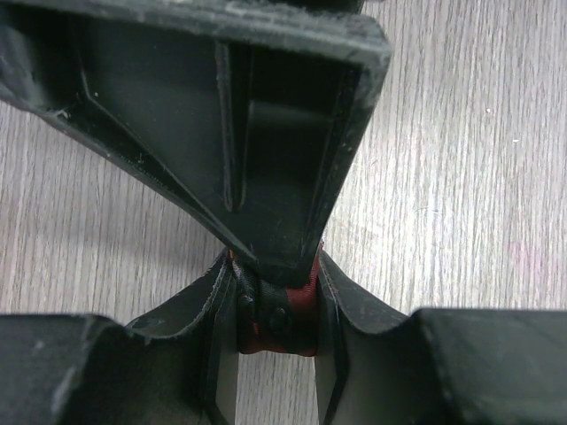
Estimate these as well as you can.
Along the viewing direction, how far away is point (40, 258), in inches?
=> From the lens, point (40, 258) is about 6.1 inches away.
Estimate the camera's range to point (277, 167). (Unit: inches)
=> The camera is separated from point (277, 167) by 3.1 inches.
what is distance of point (450, 282) to the camera
(Unit: inches)
=> The camera is separated from point (450, 282) by 6.1 inches.
I'd like the distance from the camera to point (446, 288). (Unit: inches)
=> In this image, the depth of point (446, 288) is roughly 6.1 inches.
